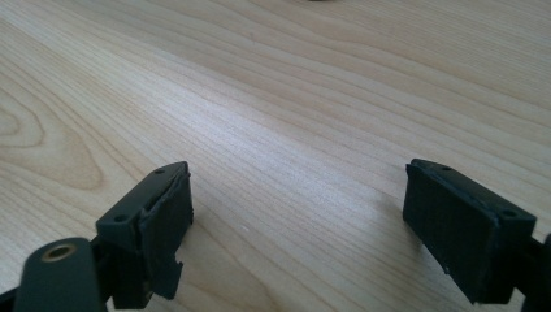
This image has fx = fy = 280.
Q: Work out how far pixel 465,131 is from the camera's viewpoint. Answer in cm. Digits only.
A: 12.2
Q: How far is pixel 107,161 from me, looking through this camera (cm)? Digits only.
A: 11.5
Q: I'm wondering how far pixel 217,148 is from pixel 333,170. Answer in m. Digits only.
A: 0.049
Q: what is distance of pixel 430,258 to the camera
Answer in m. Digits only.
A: 0.098
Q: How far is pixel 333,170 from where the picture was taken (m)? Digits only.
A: 0.114
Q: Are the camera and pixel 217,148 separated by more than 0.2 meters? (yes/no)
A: No
